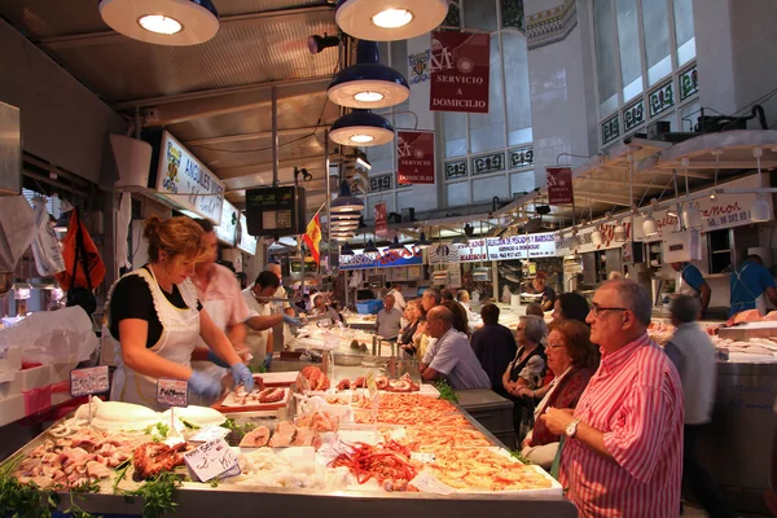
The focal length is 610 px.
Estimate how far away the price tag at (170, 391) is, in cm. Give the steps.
Opposite edges: (157, 392), (188, 392)
Real size: about 13.7 cm
Size in the image = 188 - 157 = 31 px
Distance from the camera = focal length * real size / size in the image = 610 * 13.7 / 31 = 269.6 cm
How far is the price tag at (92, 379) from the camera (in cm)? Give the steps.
Opposite edges: (70, 381), (109, 381)
Real size: about 17.7 cm
Size in the image = 109 - 70 = 39 px
Distance from the camera = focal length * real size / size in the image = 610 * 17.7 / 39 = 276.8 cm
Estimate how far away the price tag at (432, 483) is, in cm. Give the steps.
Opposite edges: (419, 471), (450, 494)
Real size: about 13.9 cm
Size in the image = sqrt((450 - 419)^2 + (494 - 471)^2) = 39 px
Distance from the camera = focal length * real size / size in the image = 610 * 13.9 / 39 = 217.4 cm
